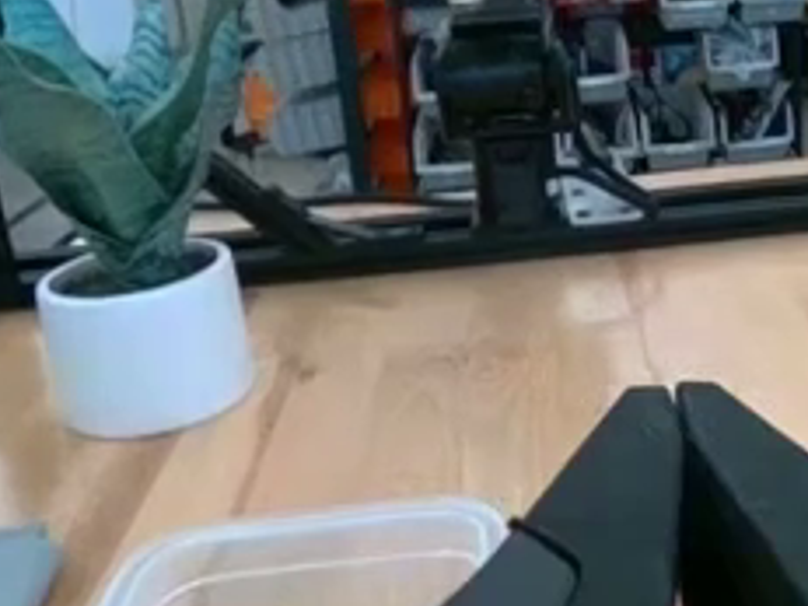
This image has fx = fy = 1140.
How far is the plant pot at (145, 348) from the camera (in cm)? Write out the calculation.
Actual size ≈ 9.3 cm
Opposite edges: (48, 359), (241, 325)
Apparent size = √((241 - 48)² + (359 - 325)²) = 196 px
Distance = focal length · actual size / apparent size = 1140 · 9.3 / 196 = 54.1 cm
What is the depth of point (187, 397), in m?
0.56
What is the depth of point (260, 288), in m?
0.75
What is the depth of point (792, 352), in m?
0.58
